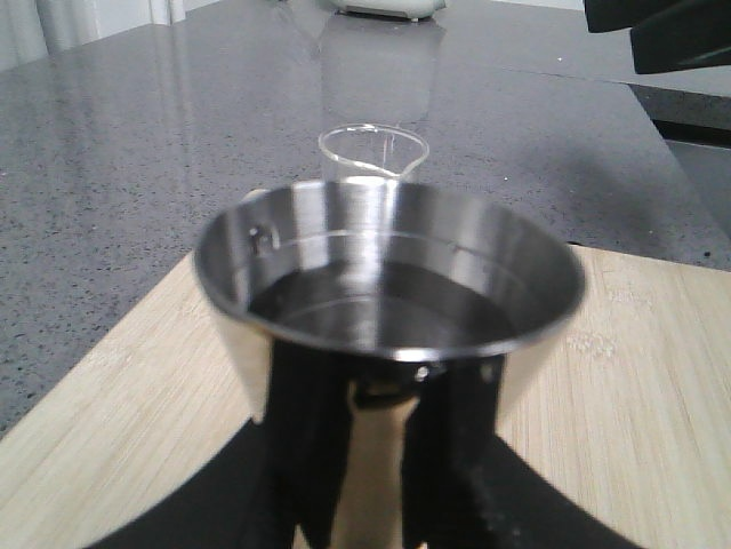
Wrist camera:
In this photo, does pixel (x=642, y=488) lie less than 30 centimeters from the point the shot was taken from?
=> Yes.
Compute the norm of the vector from pixel (x=642, y=488) to pixel (x=113, y=303).
=> The distance is about 22.9 centimeters.
does the camera sit more than 4.2 centimeters from pixel (x=246, y=511)
=> Yes.
Pixel (x=700, y=443) is how far from the camera?
=> Roughly 19.9 centimeters.
Camera distance of pixel (x=677, y=312)?
=> It's roughly 26.3 centimeters from the lens.
